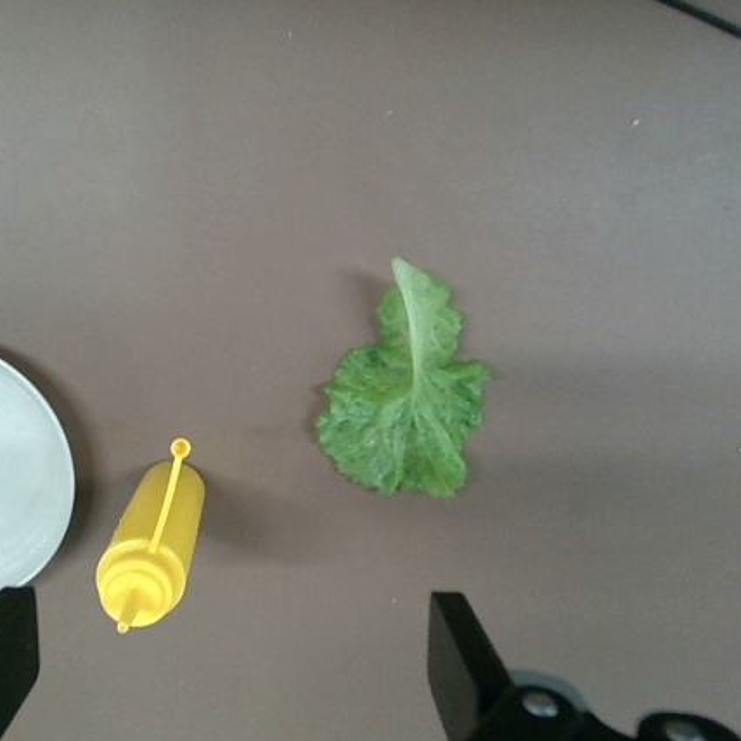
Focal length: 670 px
1. If the yellow squeeze bottle seen at (142, 575) were pushed toward the left edge of the photo, would it get horizontally farther from the lettuce leaf?
A: yes
B: no
A
2. Suppose wrapping paper unrolled sideways across the frame reached the yellow squeeze bottle seen at (142, 575) first and the lettuce leaf second. Which edge, left or right, did it start at?
A: right
B: left
B
3. If you read the image row by row starting at the bottom edge, which of the yellow squeeze bottle seen at (142, 575) or the lettuce leaf comes up first?
A: the lettuce leaf
B: the yellow squeeze bottle
B
